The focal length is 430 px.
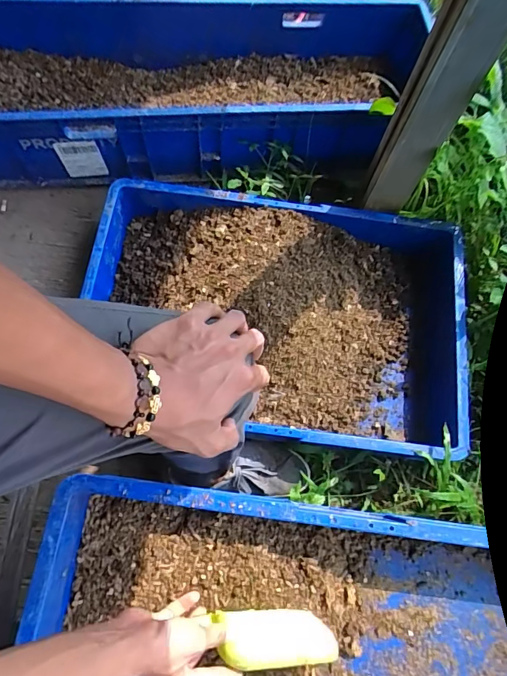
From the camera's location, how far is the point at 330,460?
0.801 m

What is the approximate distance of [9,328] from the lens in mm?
207

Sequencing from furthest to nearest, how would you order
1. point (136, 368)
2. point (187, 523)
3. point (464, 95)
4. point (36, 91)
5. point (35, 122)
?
1. point (36, 91)
2. point (35, 122)
3. point (464, 95)
4. point (187, 523)
5. point (136, 368)

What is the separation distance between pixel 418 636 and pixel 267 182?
32.70 inches

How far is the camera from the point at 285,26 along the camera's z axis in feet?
3.382

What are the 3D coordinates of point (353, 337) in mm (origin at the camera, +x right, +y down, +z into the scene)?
(196, -1, 838)

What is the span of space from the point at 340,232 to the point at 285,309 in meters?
0.264

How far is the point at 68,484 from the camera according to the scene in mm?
504

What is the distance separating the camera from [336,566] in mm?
572

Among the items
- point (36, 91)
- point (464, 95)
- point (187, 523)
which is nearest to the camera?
point (187, 523)

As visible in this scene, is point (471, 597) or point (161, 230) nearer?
point (471, 597)

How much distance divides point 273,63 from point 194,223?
1.620ft

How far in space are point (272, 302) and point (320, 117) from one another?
41.0 centimetres

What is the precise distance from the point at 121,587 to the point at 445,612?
42.6cm

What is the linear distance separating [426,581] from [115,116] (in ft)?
3.049

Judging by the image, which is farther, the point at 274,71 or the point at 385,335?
the point at 274,71

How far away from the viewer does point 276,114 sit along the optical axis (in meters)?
0.841

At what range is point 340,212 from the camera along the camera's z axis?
2.857 ft

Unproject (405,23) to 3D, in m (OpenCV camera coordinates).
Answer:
(0.373, -0.776, 1.054)

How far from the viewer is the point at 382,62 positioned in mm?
1201

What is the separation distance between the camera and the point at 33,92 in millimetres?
949

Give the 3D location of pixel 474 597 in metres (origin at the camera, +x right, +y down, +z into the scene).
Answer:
(0.299, 0.350, 0.578)

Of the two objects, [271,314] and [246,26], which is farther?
[246,26]
